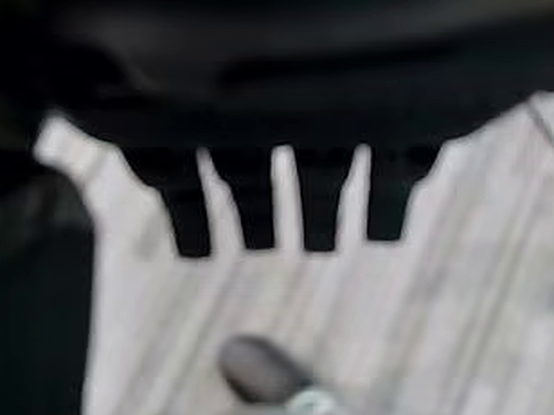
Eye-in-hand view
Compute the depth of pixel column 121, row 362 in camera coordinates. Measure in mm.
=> 655 mm.
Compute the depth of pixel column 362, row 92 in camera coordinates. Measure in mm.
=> 65 mm.
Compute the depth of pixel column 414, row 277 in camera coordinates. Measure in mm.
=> 608 mm.
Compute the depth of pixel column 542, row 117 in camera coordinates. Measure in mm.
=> 636 mm.
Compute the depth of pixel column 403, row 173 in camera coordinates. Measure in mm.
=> 119 mm.
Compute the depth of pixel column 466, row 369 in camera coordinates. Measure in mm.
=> 565 mm.
